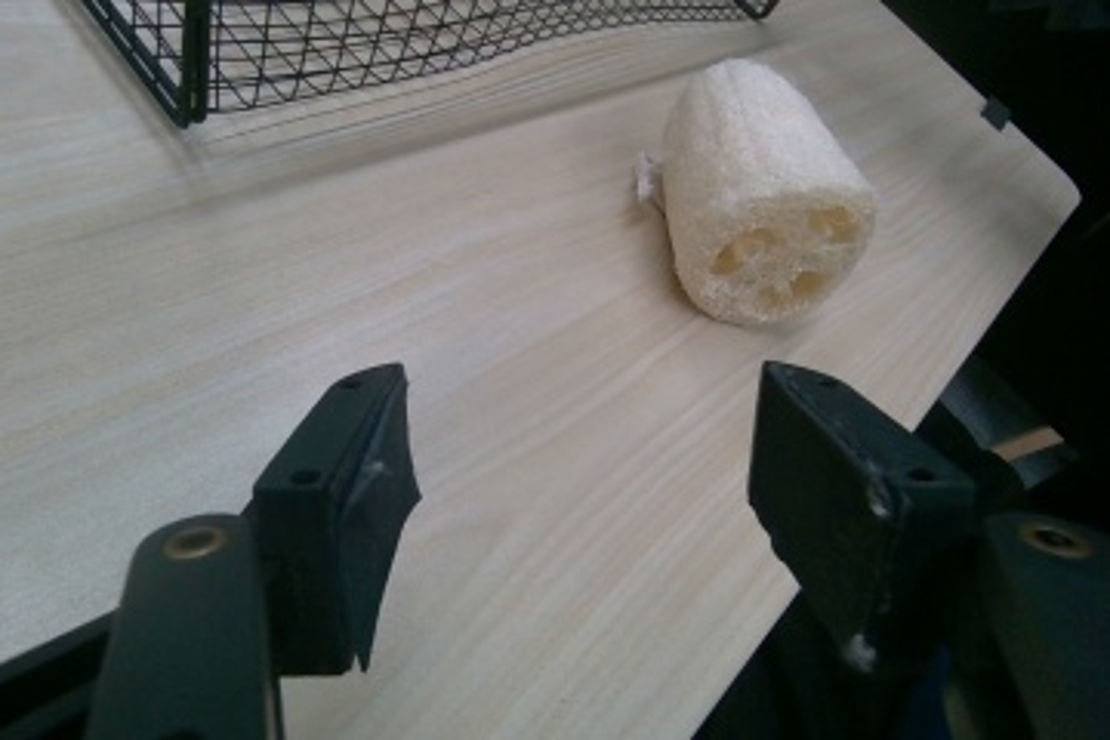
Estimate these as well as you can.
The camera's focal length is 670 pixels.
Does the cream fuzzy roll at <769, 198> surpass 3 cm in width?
yes
